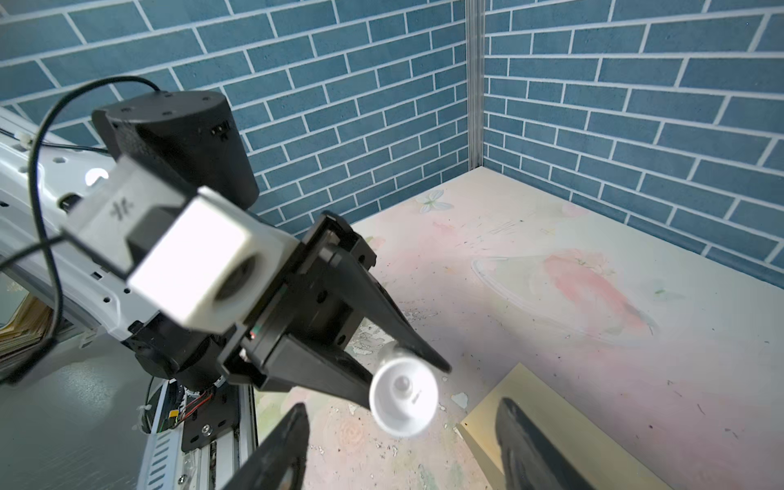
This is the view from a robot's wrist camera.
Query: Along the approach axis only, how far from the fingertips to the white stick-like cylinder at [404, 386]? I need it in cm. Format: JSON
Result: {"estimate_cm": 2.0}
